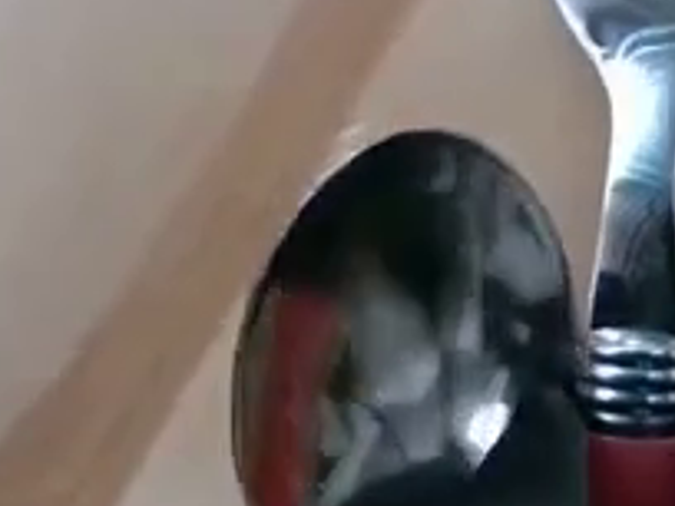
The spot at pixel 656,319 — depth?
3.8 in from the camera.

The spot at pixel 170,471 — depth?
5.1 in from the camera.

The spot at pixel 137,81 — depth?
5.0 in from the camera.

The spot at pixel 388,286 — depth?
4.5 in from the camera.

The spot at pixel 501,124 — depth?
4.5 in from the camera.

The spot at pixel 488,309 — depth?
4.4 in from the camera.

